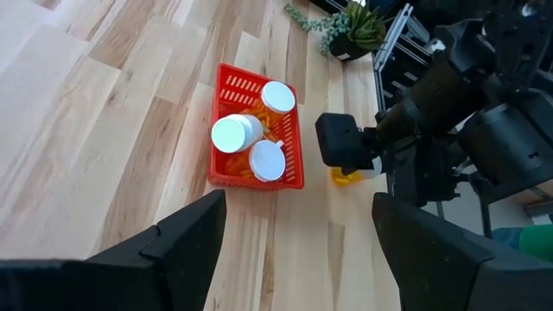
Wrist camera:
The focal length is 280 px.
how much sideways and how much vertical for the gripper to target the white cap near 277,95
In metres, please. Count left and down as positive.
(+0.012, -0.009)

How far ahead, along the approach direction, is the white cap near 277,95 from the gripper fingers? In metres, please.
0.264

